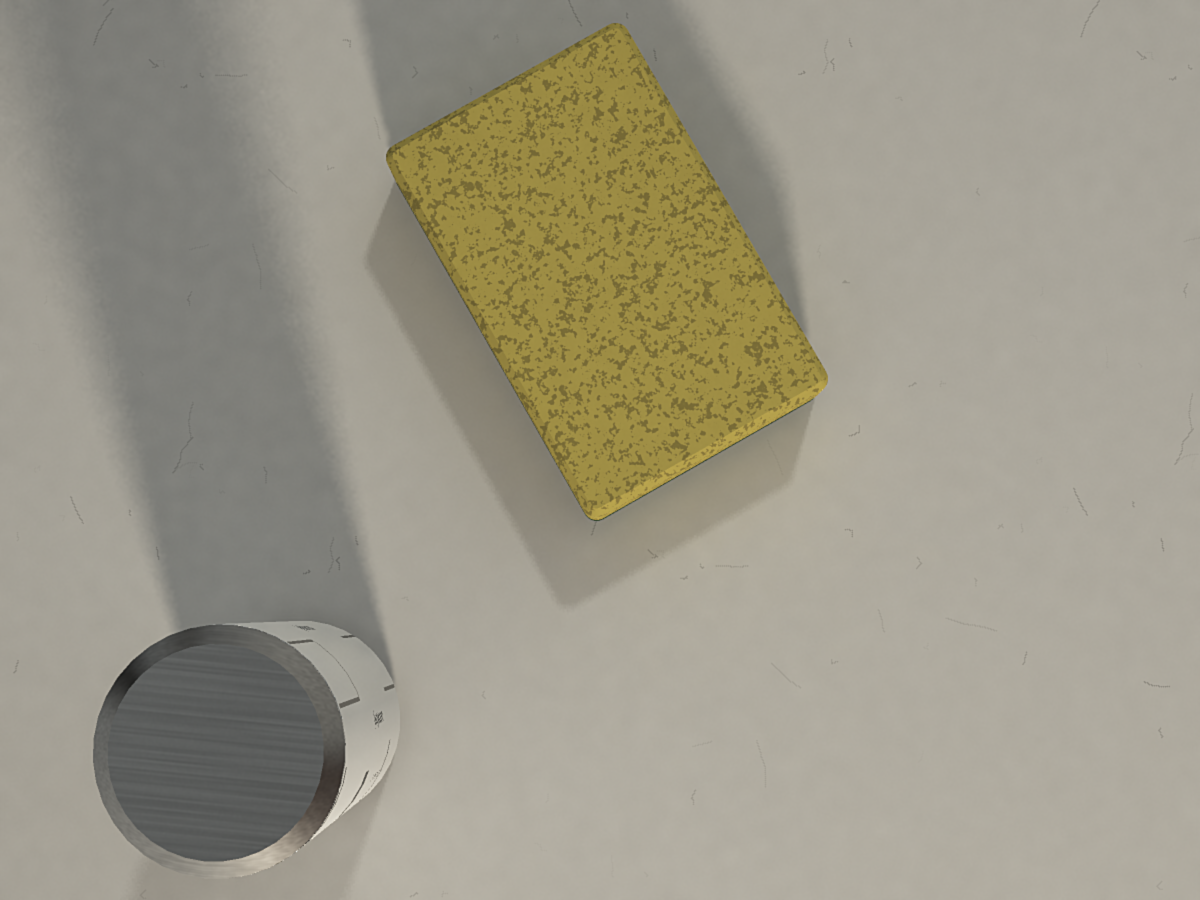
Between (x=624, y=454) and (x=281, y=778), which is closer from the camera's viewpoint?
(x=281, y=778)

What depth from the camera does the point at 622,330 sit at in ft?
1.835

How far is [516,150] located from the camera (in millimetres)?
563

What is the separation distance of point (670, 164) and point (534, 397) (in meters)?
0.070

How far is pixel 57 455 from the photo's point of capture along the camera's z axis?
1.928ft

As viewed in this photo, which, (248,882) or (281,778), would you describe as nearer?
(281,778)

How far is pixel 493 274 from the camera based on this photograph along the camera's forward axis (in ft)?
1.839

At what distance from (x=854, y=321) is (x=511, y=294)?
9.8cm

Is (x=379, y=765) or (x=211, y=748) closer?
(x=211, y=748)

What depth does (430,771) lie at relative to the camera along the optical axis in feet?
1.908

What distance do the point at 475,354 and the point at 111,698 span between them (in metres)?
0.172

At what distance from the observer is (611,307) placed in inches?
22.04

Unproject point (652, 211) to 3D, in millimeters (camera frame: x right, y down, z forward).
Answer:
(14, -62, 562)

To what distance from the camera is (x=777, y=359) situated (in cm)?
55.9

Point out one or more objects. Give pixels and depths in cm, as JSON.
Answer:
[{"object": "can", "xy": [242, 742], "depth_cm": 44.9}]

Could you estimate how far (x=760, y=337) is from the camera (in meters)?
0.559

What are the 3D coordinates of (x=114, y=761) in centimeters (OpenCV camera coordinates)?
(-10.1, 6.5, 44.9)

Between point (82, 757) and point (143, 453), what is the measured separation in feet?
0.274
